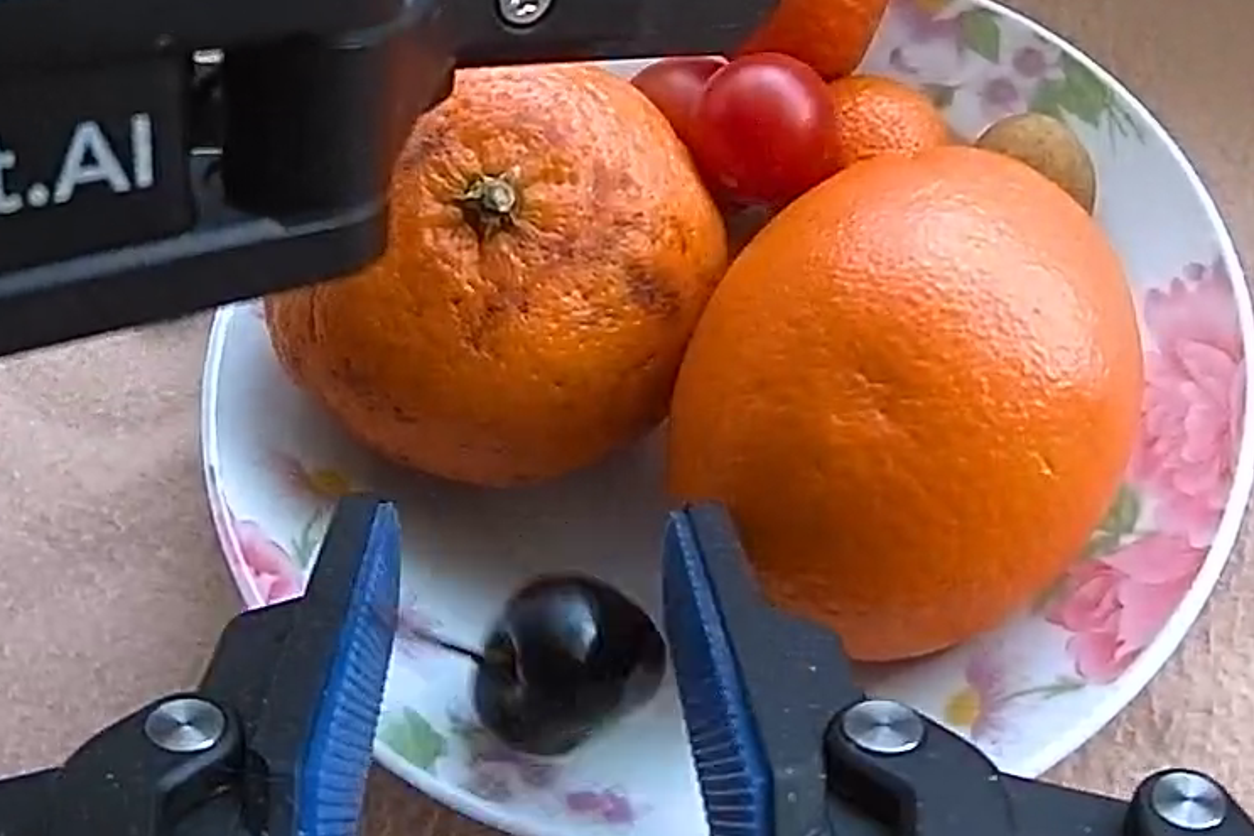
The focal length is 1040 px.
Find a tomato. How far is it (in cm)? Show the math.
Location: (768, 125)
Edges: (691, 128), (836, 128)
Size in the image = 836 - 691 = 145 px
Physical size: about 2.4 cm
Depth = focal length * physical size / size in the image = 1040 * 2.4 / 145 = 17.2 cm
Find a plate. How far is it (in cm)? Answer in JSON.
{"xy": [1032, 689], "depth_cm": 11.9}
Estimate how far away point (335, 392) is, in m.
0.152
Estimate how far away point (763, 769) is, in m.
0.074
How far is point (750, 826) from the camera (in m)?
0.071
